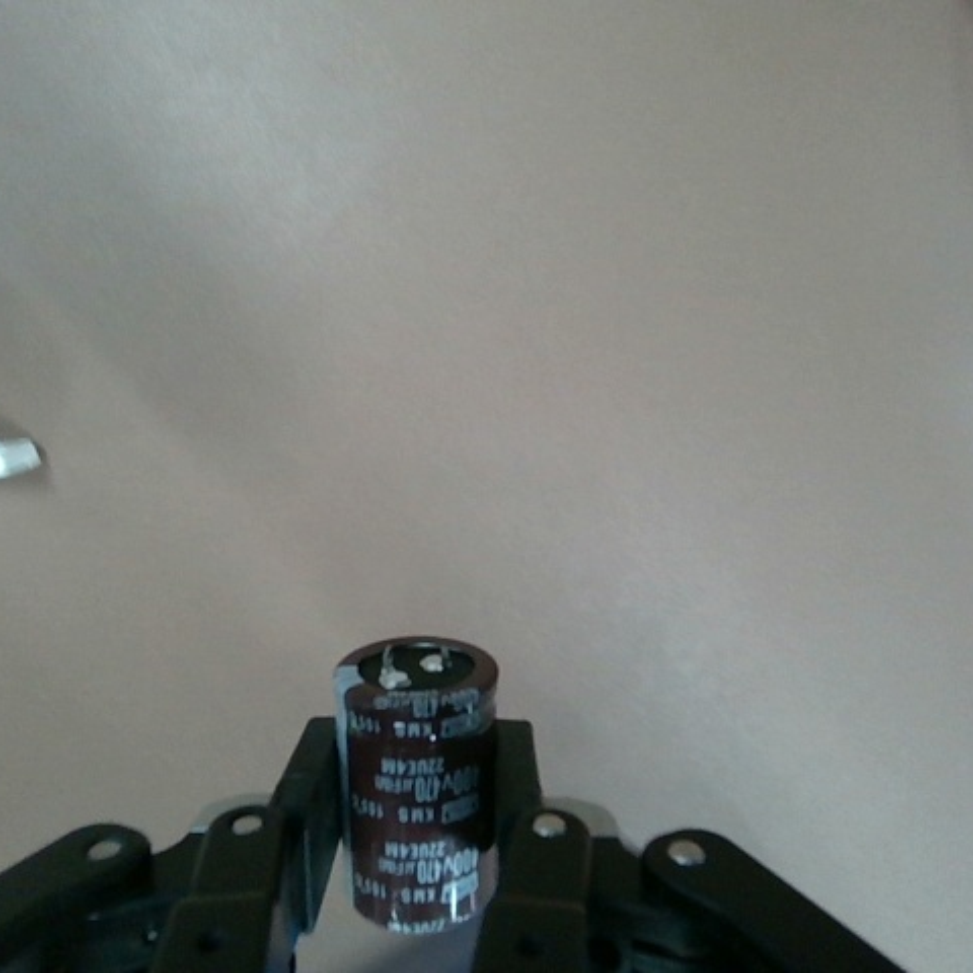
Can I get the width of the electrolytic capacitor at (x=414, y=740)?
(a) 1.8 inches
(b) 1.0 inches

b

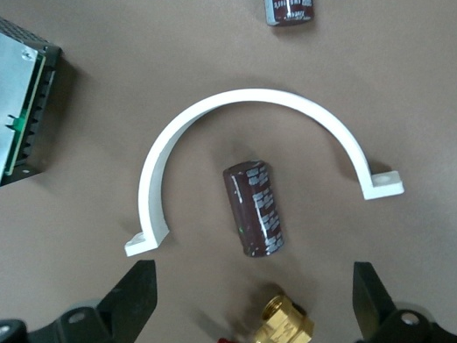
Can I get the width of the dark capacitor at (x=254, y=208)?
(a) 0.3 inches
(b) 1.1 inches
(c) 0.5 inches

b

